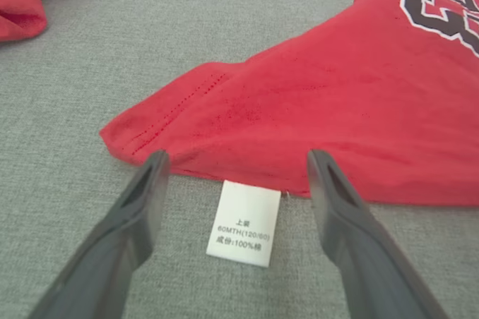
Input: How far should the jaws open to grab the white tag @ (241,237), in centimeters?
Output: Best guess: 2.6 centimeters.
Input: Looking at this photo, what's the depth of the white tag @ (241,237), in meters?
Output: 0.146 meters.
